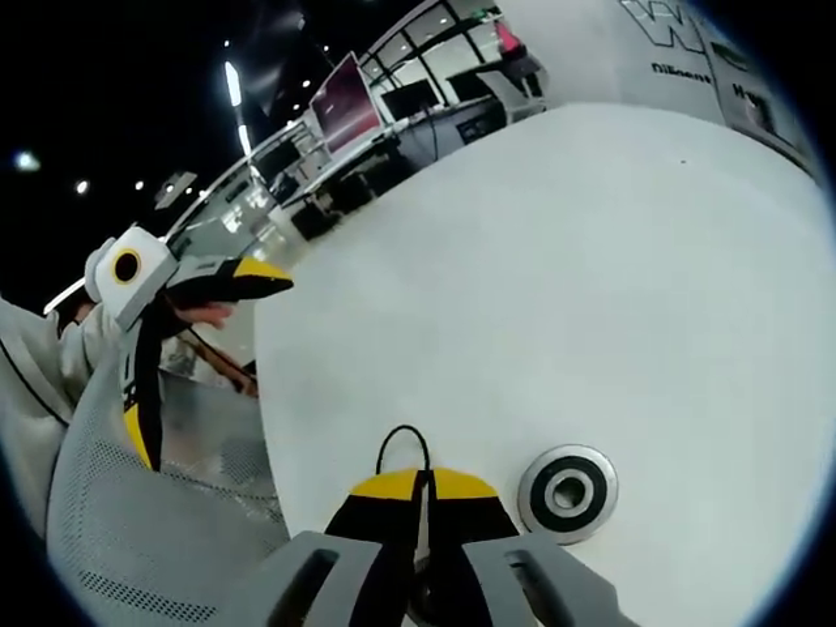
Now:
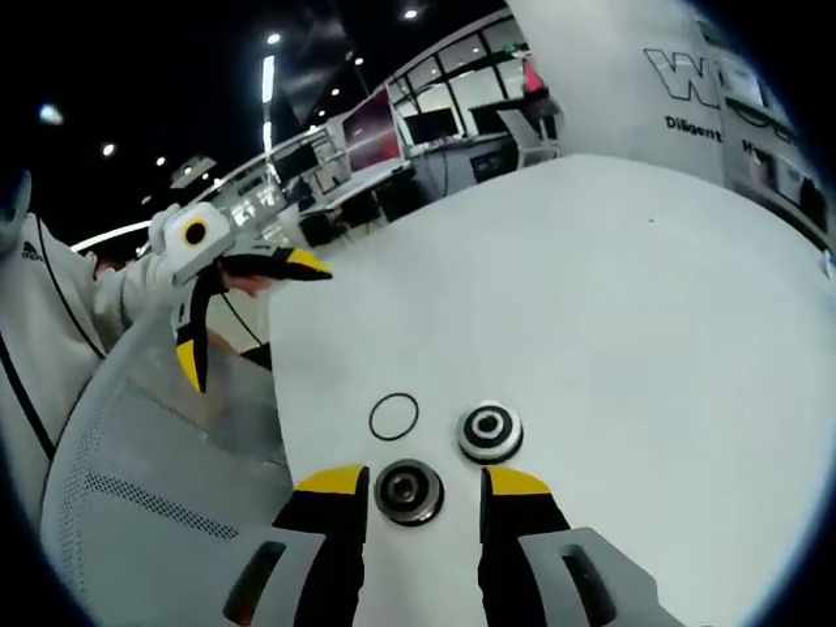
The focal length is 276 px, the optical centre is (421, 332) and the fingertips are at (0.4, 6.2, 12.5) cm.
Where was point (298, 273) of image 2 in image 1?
[250, 290]
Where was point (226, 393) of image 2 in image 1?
[199, 444]
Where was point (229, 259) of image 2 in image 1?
[173, 289]
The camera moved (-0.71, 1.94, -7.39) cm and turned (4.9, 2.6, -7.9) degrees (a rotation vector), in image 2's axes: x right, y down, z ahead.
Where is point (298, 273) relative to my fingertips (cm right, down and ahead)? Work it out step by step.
In image 1: (250, 290)
Lens distortion: too large to triangulate
Depth ≈ 24.1 cm
Right of the camera ≈ -11.7 cm
Down from the camera ≈ -5.6 cm
From the fingertips = (right, down, depth) - fingertips = (-11.7, -5.6, 24.1) - (0.4, 6.2, 12.5) = (-12.1, -11.8, 11.6) cm
If I closed now, would that point be between the fingertips? no
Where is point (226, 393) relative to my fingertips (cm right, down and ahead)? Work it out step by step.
In image 1: (199, 444)
Lens distortion: too large to triangulate
Depth ≈ 25.2 cm
Right of the camera ≈ -22.2 cm
Down from the camera ≈ 7.0 cm
From the fingertips = (right, down, depth) - fingertips = (-22.2, 7.0, 25.2) - (0.4, 6.2, 12.5) = (-22.6, 0.8, 12.7) cm
If I closed now, would that point be between the fingertips? no
